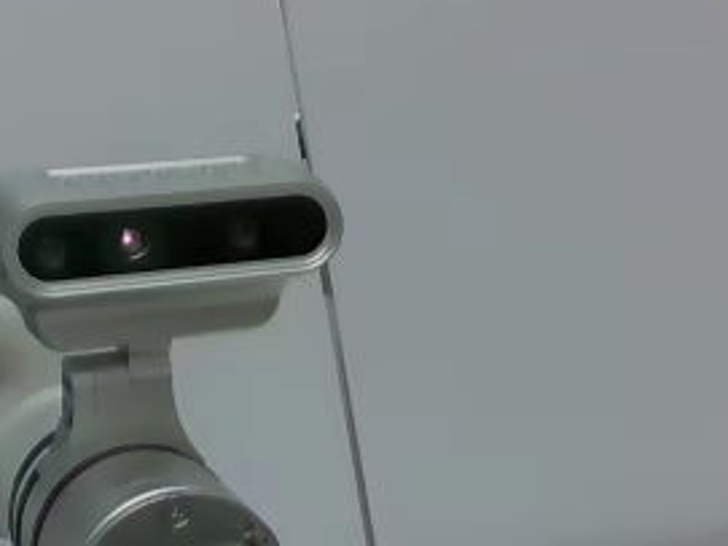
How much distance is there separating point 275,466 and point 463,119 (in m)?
0.215

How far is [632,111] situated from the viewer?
2.946 ft

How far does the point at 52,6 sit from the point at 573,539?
0.408 m

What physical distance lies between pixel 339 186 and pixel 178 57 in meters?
0.109

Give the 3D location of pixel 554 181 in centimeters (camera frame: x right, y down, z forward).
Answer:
(10.4, -4.9, 89.6)

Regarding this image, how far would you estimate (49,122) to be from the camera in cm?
85.7

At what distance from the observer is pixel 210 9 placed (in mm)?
861

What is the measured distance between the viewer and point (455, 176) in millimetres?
887

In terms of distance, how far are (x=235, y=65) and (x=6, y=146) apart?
0.127 metres

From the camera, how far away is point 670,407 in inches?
36.12

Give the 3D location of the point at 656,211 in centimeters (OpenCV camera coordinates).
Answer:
(16.0, -3.3, 90.5)

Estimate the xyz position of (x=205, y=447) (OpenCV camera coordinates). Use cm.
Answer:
(-8.7, 9.6, 88.4)

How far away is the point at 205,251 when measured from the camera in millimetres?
443

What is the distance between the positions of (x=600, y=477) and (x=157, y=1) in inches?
14.05

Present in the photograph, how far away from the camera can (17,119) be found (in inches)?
33.64

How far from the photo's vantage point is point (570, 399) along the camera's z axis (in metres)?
0.909

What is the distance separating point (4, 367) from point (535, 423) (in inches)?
15.61

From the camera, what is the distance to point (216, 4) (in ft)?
2.825
